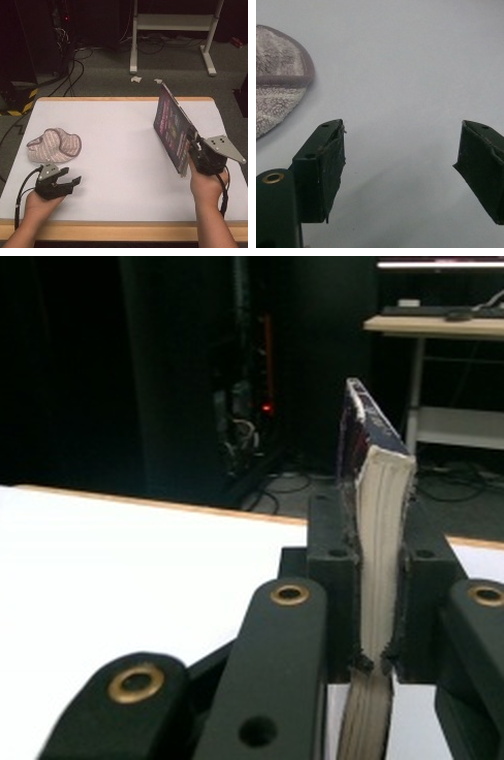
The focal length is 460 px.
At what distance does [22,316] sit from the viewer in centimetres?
136.3

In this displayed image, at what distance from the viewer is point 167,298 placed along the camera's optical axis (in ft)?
4.718

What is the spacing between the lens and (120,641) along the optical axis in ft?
1.238

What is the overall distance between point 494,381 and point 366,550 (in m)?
1.868

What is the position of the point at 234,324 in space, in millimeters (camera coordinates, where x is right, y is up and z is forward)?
(-64, 736, 1857)

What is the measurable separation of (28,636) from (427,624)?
390 mm

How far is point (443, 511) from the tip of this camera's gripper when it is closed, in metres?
1.748

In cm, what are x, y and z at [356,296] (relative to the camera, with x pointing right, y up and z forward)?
(34.3, 69.5, 146.2)

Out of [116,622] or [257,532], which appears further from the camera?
[257,532]

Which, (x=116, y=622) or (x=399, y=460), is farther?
(x=116, y=622)

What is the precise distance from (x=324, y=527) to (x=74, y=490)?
64.94 inches

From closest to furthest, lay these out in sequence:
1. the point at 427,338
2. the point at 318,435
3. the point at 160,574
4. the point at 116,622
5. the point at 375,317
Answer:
the point at 116,622
the point at 160,574
the point at 375,317
the point at 427,338
the point at 318,435

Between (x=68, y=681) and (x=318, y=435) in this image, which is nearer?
(x=68, y=681)

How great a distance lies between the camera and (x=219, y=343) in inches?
70.83

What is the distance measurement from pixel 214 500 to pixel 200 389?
421 mm

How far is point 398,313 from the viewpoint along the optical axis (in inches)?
56.02

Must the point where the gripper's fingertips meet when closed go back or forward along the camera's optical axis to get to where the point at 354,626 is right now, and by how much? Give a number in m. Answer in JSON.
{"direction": "back", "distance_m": 0.030}

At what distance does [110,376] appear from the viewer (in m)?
1.441

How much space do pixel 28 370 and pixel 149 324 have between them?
0.369 m

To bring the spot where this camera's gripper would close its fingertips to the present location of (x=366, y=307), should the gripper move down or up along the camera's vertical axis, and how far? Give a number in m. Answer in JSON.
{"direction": "up", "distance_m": 0.658}

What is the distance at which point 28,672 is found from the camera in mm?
361

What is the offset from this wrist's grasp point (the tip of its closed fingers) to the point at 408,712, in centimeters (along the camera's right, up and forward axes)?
(7.6, -12.8, 17.7)

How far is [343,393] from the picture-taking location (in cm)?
168.2

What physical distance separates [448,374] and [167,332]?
1.048 metres

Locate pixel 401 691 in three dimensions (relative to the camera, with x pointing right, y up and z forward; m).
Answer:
(0.103, -0.127, 0.301)

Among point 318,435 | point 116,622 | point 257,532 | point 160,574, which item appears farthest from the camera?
point 318,435

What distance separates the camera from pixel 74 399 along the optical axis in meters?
1.539
